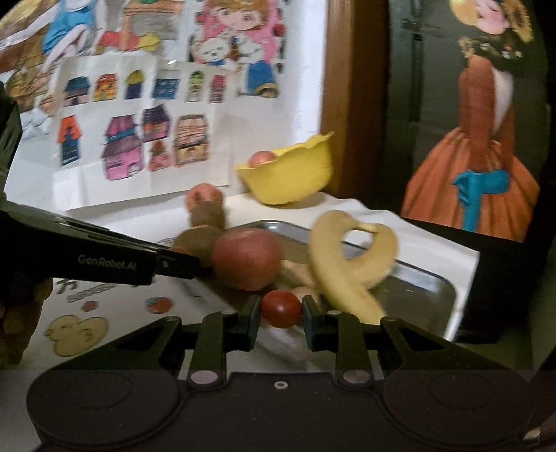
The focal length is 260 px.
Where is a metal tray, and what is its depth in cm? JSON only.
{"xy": [416, 295], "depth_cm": 25.2}
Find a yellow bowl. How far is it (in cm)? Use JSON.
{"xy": [300, 171], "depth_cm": 44.5}
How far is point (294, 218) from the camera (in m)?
0.47
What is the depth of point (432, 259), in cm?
35.3
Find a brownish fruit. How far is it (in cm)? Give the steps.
Location: (246, 256)
Edge pixels: (212, 259), (281, 259)
Size in the image = 281 - 212 = 69 px
Actual size ≈ 6.7 cm
Depth = focal length × actual size / size in the image = 260 × 6.7 / 69 = 25.2 cm
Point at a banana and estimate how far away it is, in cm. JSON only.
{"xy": [344, 281], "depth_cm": 21.2}
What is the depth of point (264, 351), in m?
0.19
